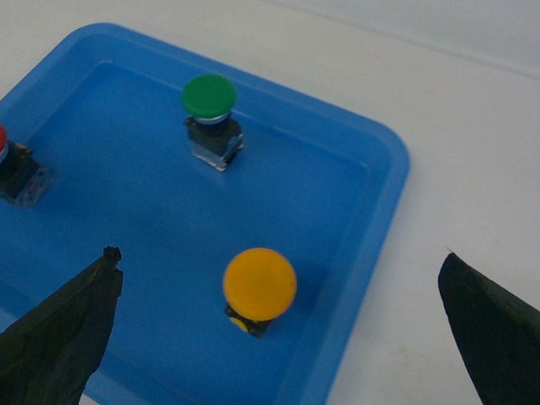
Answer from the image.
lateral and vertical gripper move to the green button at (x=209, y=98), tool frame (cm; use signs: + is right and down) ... -3.7, 2.0
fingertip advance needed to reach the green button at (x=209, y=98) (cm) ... 19.9
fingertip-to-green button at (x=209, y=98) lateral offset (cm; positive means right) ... -3.7
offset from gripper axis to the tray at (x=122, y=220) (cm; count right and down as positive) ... -11.1, 11.8
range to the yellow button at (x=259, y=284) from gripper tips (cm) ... 12.2
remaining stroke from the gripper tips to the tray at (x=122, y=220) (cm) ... 18.3
